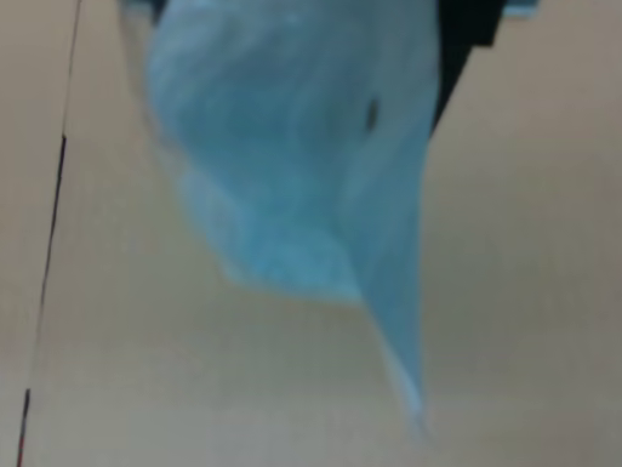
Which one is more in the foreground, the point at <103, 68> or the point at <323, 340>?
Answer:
point at <323, 340>
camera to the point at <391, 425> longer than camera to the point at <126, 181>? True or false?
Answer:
False.
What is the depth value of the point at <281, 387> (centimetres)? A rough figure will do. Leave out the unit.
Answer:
27
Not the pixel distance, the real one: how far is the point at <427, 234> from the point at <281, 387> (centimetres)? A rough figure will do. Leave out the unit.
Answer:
8
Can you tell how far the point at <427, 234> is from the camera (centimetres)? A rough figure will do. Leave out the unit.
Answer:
29
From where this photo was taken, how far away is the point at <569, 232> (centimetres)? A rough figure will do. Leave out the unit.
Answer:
28
